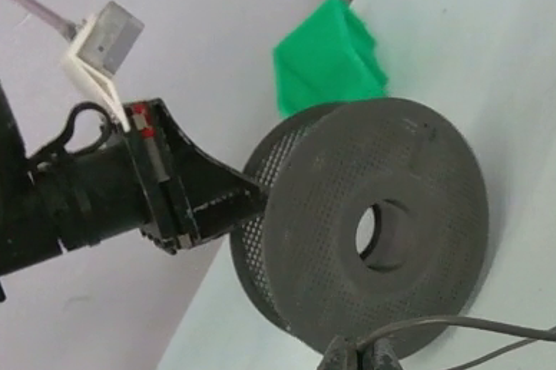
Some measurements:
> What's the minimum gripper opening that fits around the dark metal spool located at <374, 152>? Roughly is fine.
0.20 m
